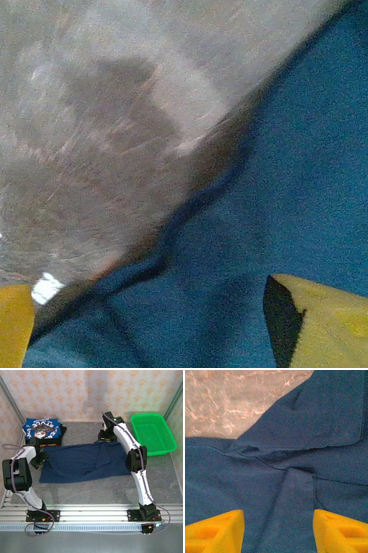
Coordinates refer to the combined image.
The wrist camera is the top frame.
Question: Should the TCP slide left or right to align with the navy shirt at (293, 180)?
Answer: From what I can see, right.

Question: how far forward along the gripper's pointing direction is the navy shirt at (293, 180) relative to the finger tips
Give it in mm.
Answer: Roughly 32 mm.

